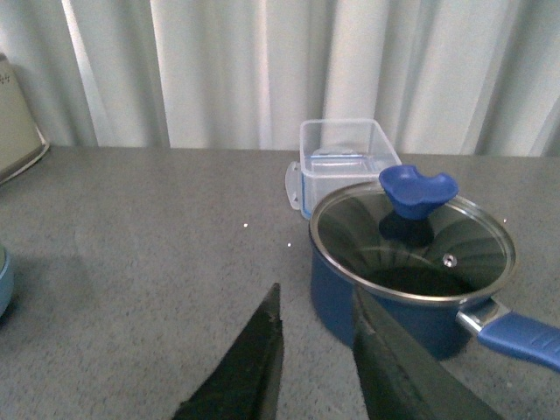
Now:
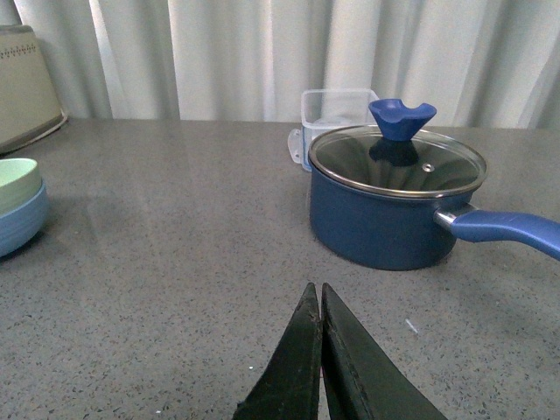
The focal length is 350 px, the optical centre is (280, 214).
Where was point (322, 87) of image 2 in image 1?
[322, 114]
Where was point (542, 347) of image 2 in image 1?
out of view
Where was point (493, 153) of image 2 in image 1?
[506, 190]
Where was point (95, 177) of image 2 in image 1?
[75, 227]
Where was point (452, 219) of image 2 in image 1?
[478, 325]
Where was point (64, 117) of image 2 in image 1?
[45, 146]
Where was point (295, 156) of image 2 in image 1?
[293, 200]
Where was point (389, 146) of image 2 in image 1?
[403, 224]
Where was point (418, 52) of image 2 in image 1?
[425, 77]
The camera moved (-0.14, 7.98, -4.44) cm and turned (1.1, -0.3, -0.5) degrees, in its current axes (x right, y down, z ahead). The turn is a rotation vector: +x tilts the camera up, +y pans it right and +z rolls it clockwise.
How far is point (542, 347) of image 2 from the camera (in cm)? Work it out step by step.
In image 1: out of view, so can't triangulate
Depth ~ 26.2 cm
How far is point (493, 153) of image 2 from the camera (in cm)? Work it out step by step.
In image 1: (506, 190)
Lens distortion: small
Corrected for the turn = (506, 190) rotated by (-1.1, 0.3, 0.5) degrees = (509, 199)
Disparity in y = 199 - 153 = 46 px
Pixels from centre = 199 - 214 = -15 px
Depth = (focal length * move down - pixels from centre * move ahead) / disparity = (350 * 7.98 - (-15) * (-4.44)) / 46 = (2793 - 66.6) / 46 = 2726.4 / 46 = 59.3 cm
